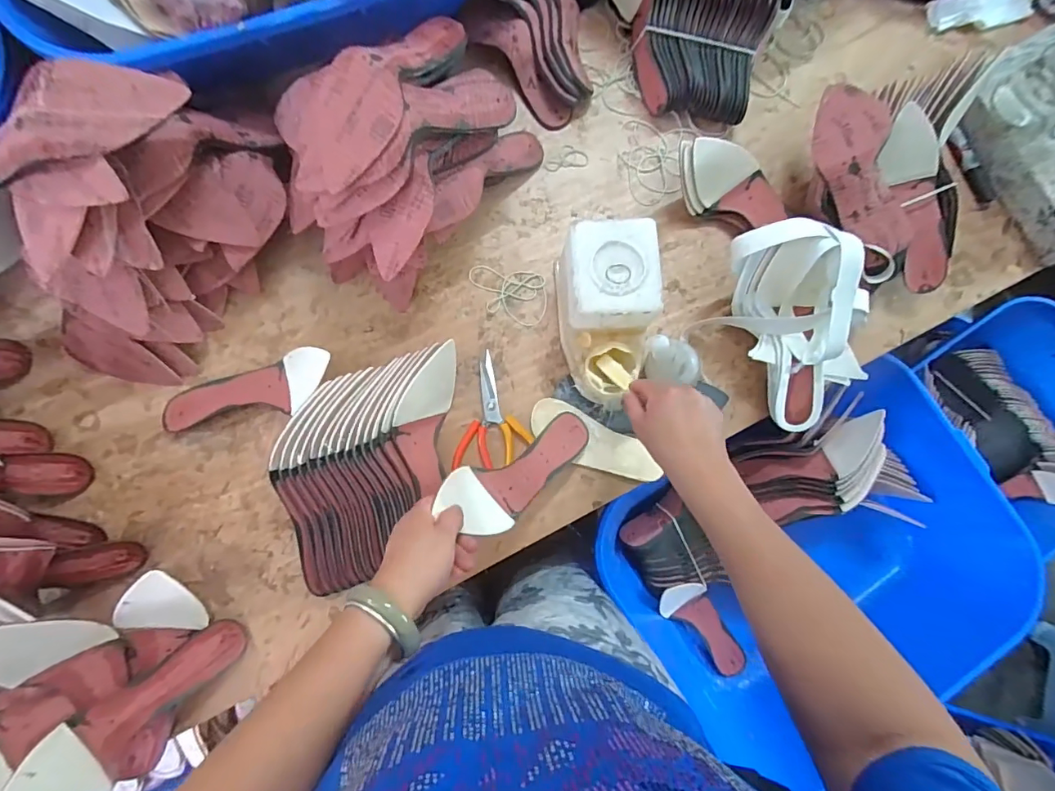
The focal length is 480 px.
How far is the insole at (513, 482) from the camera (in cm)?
56.5
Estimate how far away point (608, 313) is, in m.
0.54
